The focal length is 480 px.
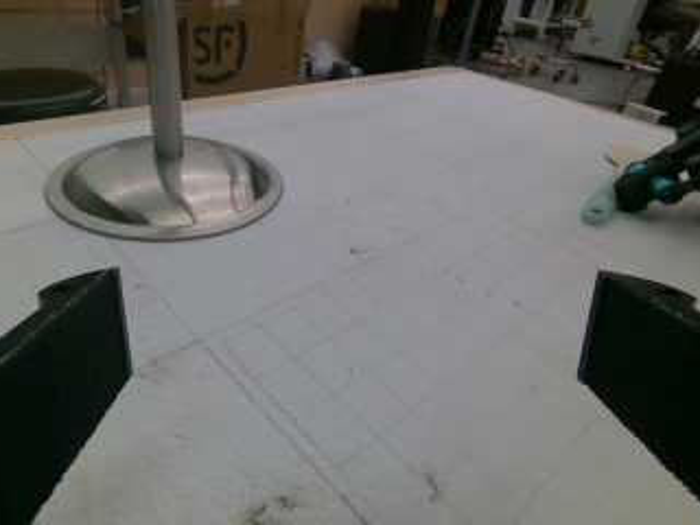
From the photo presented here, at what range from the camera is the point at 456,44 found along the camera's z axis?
3511mm

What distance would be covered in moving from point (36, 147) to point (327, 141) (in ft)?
0.742

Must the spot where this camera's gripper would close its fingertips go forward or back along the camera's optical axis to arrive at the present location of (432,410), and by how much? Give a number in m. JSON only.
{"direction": "forward", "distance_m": 0.073}

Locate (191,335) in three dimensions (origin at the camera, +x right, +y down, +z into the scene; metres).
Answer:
(-0.068, 0.031, 0.198)

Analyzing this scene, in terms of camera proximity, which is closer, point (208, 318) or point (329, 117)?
point (208, 318)

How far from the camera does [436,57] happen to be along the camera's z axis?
3350mm

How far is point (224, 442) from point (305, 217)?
0.163 m

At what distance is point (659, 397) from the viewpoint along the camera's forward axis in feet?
0.273

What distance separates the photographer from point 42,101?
95.7 cm

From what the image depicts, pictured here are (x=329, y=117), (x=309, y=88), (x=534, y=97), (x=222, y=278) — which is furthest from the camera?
(x=534, y=97)

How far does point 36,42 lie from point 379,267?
1730 mm

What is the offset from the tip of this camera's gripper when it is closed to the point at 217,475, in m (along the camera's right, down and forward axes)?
(-0.042, 0.061, 0.036)

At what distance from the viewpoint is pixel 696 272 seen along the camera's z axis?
312 millimetres

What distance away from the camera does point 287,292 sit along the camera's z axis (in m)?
0.232

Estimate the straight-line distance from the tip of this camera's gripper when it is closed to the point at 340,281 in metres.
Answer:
0.132

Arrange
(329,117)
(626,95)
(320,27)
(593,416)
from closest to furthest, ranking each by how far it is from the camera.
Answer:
1. (593,416)
2. (329,117)
3. (320,27)
4. (626,95)

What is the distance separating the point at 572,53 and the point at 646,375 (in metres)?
4.570

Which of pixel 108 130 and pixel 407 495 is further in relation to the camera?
pixel 108 130

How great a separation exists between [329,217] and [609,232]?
193 mm

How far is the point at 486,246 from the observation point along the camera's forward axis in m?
0.298

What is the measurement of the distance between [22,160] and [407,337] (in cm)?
28.4

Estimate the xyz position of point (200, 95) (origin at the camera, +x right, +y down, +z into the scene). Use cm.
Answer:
(-51.3, -57.2, 157.8)

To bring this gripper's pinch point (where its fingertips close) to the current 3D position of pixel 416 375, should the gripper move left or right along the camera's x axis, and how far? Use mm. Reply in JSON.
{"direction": "right", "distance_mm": 28}

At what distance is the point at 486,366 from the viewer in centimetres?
21.2

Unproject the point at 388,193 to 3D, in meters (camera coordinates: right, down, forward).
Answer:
(0.026, -0.049, 0.340)

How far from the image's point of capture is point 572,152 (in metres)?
0.475

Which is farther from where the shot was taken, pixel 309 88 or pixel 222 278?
pixel 309 88
